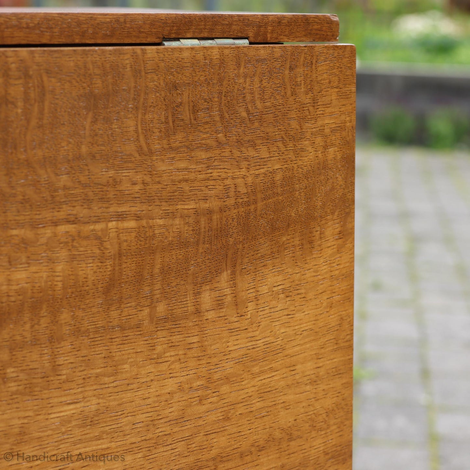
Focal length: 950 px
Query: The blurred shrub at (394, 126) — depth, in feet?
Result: Looks like 15.4 ft.
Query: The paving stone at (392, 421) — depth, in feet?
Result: Looks like 7.9 ft.
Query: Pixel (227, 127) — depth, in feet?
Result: Looks like 5.1 ft.
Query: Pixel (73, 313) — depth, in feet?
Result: Looks like 5.0 ft.
